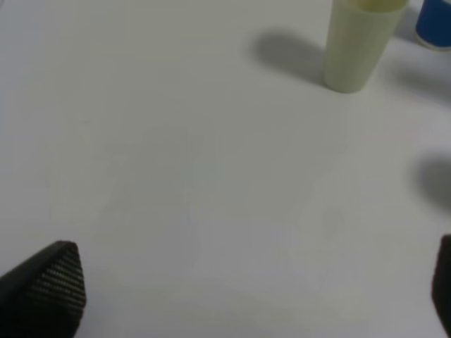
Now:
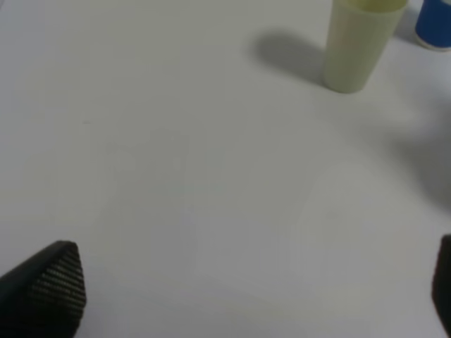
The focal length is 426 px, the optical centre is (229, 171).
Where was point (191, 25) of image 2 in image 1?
[191, 25]
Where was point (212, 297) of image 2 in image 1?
[211, 297]
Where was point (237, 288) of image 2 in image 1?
[237, 288]
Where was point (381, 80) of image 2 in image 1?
[381, 80]
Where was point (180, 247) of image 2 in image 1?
[180, 247]
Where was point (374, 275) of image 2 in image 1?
[374, 275]
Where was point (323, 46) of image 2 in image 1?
[323, 46]
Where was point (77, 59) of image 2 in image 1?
[78, 59]
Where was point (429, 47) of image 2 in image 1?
[430, 47]
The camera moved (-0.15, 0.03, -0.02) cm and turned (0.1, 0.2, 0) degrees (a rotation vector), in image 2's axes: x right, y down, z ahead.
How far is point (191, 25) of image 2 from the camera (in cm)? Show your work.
Match in image 1: (191, 25)
Lens distortion: small
Without the rotation = (191, 25) rotated by (-0.1, -0.2, 0) degrees = (190, 26)
Disparity in x = 190 − 191 = -1 px, too small to triangulate
Estimated depth ≈ 50.2 cm
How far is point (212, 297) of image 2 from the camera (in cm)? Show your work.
Match in image 1: (211, 297)
Lens distortion: small
Without the rotation = (211, 297) rotated by (-0.1, -0.2, 0) degrees = (210, 298)
Disparity in x = 210 − 212 = -2 px, too small to triangulate
Estimated depth ≈ 32.7 cm
